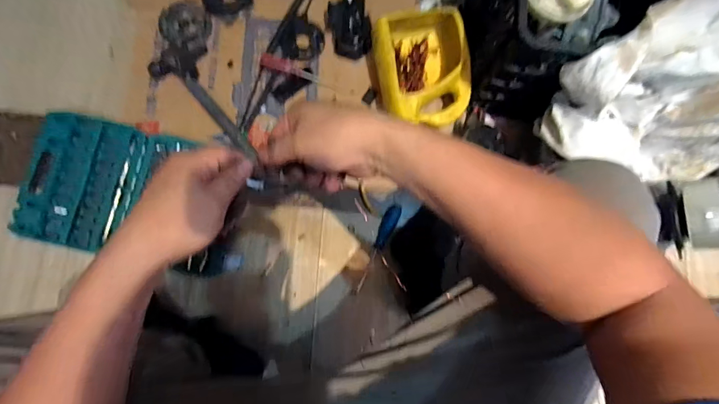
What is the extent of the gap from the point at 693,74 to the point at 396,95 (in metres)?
0.47

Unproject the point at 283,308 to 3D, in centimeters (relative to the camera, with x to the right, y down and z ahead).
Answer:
(-15.0, 21.0, 75.2)

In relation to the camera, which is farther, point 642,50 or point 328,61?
point 328,61

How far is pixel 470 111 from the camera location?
32.44 inches

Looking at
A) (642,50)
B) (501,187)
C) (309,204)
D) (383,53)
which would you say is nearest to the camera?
(501,187)

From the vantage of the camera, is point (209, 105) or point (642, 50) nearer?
point (642, 50)

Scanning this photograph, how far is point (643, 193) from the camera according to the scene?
35.5cm

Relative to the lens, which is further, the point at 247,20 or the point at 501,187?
the point at 247,20

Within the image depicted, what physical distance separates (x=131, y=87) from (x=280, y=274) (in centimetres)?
51.6

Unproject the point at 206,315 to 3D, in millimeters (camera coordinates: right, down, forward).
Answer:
(-298, 221, 745)

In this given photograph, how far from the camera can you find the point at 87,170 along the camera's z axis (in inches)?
29.82

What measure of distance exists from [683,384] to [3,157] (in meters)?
1.10

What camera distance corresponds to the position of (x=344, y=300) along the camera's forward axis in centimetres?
76.3

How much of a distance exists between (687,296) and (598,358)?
71 mm

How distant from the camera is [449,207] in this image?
0.959ft

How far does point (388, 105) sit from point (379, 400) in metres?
0.53

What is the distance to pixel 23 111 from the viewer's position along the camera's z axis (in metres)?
0.83

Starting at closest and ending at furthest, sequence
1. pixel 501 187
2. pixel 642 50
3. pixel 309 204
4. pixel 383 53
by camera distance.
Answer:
1. pixel 501 187
2. pixel 642 50
3. pixel 383 53
4. pixel 309 204

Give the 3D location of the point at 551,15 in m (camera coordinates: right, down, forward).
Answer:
(0.315, -0.307, 0.616)

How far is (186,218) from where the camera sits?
0.935ft

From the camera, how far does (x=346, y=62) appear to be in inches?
32.20

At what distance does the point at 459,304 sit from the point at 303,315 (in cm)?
44.0

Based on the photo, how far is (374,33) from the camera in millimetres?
758
